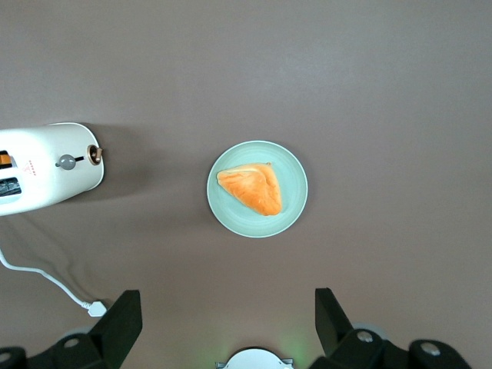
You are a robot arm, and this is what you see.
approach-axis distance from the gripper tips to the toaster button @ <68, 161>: 31 cm
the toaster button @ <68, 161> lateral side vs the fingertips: Left
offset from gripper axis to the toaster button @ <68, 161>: Left by 27 cm and up by 5 cm
